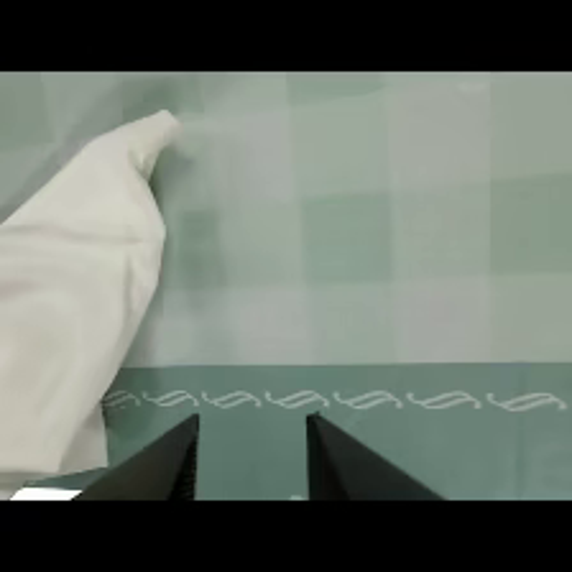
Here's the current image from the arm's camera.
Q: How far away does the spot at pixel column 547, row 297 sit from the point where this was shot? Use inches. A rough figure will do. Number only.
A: 10
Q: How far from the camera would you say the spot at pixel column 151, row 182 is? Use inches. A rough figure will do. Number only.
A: 11
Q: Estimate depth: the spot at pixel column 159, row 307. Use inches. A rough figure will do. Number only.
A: 12
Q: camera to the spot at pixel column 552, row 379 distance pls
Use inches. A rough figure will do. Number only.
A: 11
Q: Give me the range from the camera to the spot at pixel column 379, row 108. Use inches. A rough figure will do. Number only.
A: 10
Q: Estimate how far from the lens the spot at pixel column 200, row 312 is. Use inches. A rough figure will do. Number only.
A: 12
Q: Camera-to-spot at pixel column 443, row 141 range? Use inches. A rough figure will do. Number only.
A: 10
